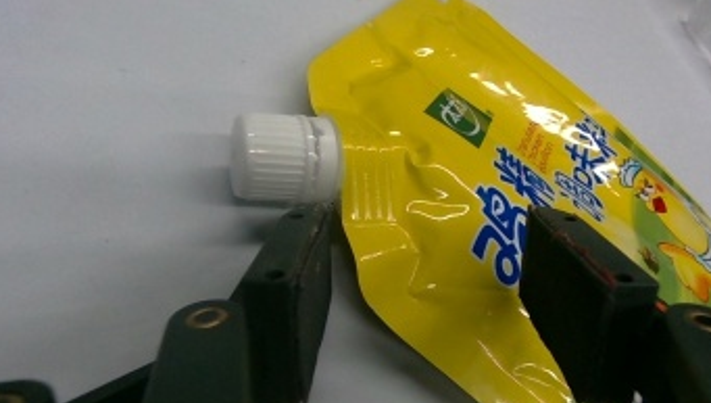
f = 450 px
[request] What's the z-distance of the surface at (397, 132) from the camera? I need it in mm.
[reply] 122 mm
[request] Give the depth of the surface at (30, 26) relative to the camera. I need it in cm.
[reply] 10.9 cm
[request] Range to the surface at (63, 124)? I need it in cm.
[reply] 10.1 cm
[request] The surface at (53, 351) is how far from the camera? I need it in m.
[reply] 0.080 m
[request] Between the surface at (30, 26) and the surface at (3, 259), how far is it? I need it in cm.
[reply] 5.8 cm
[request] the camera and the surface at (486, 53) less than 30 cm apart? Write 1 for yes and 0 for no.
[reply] 1
